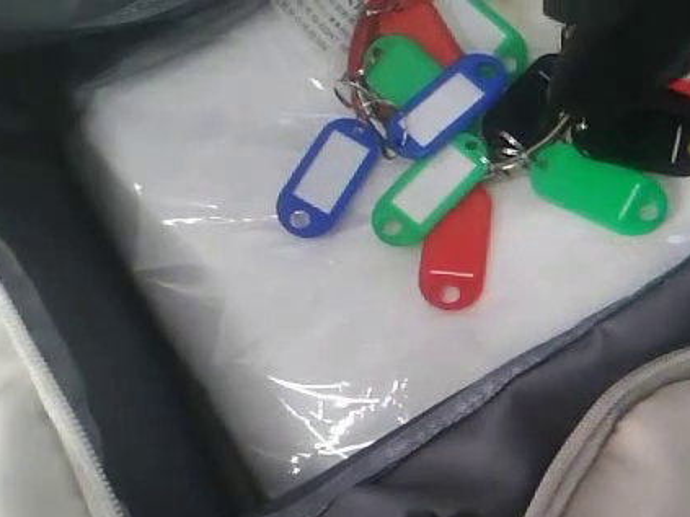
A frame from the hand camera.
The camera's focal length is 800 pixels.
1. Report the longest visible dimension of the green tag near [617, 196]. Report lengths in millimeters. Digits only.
45
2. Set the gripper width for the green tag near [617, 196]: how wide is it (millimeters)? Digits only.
18
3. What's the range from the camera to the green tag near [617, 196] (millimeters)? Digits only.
256
